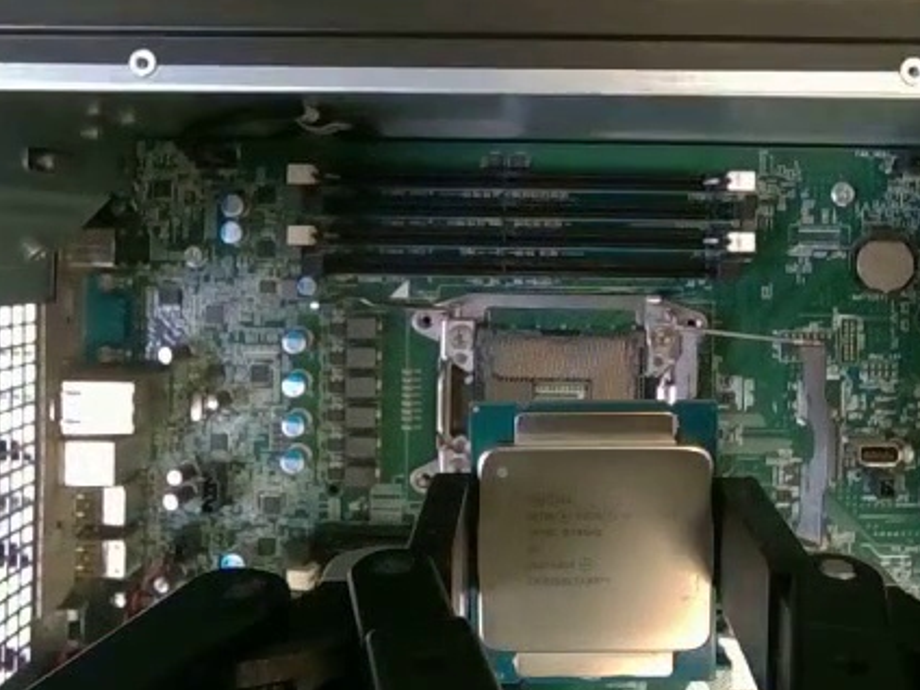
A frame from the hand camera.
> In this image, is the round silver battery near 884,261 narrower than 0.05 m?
Yes
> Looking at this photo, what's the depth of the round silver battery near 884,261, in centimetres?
Approximately 30.0 cm
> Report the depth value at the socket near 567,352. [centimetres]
Approximately 29.8 cm
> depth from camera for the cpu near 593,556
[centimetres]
Approximately 13.8 cm
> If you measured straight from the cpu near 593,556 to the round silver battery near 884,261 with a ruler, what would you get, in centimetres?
Approximately 20.2 cm
